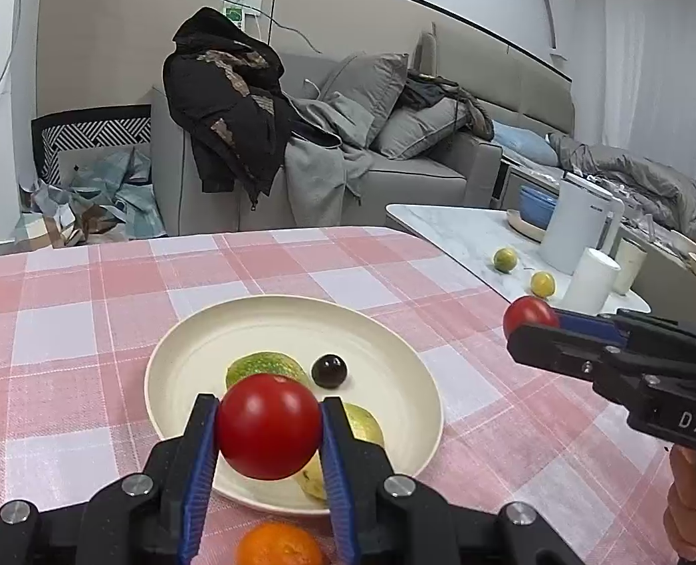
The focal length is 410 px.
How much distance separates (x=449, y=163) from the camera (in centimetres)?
174.4

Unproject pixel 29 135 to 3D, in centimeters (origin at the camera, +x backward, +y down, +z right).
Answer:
(-109.7, -57.5, -113.8)

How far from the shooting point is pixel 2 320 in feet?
0.864

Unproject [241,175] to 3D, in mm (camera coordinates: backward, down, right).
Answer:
(-1051, -291, -279)

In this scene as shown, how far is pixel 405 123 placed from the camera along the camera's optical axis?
5.179ft

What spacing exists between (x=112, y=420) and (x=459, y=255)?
757 mm

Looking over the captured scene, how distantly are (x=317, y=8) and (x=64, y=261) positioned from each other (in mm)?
1796

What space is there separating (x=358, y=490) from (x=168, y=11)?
184.8cm

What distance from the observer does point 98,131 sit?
4.571 ft

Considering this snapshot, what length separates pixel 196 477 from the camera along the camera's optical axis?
0.262ft

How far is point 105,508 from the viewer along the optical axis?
0.195 ft

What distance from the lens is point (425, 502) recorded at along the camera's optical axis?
2.98 inches

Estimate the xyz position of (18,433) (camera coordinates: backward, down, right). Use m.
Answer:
(-0.184, 0.097, -0.206)

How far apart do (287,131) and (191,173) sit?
328 mm

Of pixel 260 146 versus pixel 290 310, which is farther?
pixel 260 146

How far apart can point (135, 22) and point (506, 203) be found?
1.620m

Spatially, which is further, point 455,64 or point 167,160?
point 455,64

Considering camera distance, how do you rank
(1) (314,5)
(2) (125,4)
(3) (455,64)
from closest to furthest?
1. (2) (125,4)
2. (1) (314,5)
3. (3) (455,64)

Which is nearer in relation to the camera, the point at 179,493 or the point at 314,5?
the point at 179,493

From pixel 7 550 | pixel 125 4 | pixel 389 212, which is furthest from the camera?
pixel 125 4

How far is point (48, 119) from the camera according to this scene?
4.090 feet

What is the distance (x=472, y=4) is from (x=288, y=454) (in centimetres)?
282.3

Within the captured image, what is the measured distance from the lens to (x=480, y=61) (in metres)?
2.178
